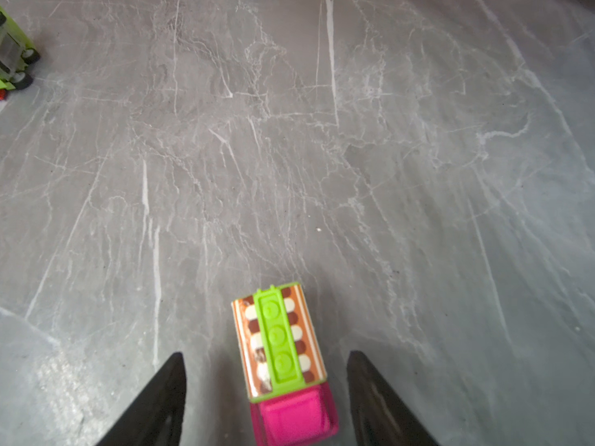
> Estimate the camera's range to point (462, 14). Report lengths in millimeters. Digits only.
218
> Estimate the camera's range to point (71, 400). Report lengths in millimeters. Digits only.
103
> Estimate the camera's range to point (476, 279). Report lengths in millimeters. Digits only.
138
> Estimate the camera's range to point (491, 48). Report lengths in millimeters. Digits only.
204
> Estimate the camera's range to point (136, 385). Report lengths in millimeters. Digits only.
107
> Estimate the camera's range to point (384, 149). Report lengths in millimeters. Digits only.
163
